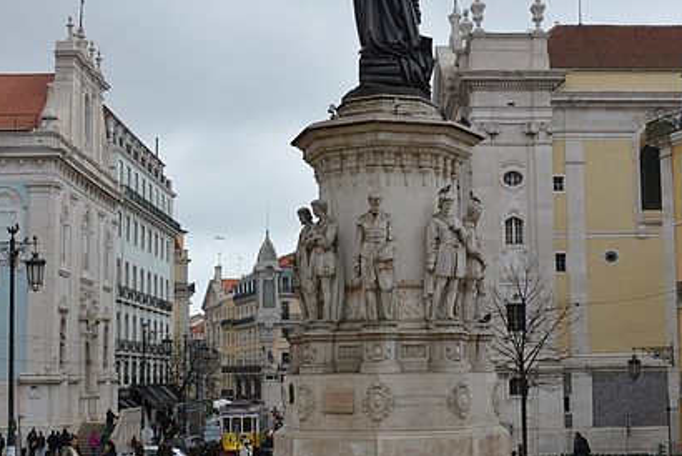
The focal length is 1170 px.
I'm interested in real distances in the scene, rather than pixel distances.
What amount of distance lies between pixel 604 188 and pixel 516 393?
10936mm

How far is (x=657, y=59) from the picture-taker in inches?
2271

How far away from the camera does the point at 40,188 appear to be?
5370 cm

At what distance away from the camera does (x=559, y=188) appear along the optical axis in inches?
2186

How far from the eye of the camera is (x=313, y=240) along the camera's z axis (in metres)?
16.6

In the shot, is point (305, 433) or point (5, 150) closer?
point (305, 433)

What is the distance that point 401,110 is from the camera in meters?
17.1

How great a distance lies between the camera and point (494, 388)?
1722 cm

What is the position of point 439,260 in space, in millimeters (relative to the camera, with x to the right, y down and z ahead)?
(1386, 453, 16234)

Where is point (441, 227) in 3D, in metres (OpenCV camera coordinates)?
(1.42, -0.01, 16.34)

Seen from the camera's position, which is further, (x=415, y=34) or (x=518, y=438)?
(x=518, y=438)

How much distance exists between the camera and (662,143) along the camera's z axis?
136ft

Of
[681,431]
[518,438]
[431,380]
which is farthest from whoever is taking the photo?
[518,438]

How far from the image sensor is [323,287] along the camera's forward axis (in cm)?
1650

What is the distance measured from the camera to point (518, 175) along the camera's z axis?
5506cm

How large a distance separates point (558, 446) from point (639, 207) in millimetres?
12254

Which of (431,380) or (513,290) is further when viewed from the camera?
(513,290)

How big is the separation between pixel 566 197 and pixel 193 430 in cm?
2947

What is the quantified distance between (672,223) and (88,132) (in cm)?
3337

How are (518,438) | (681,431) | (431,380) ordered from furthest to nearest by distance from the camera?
(518,438) → (681,431) → (431,380)

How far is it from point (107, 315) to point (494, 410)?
168 feet

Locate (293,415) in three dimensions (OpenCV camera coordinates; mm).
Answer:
(-677, 2696, 16885)

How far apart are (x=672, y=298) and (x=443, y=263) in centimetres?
2757
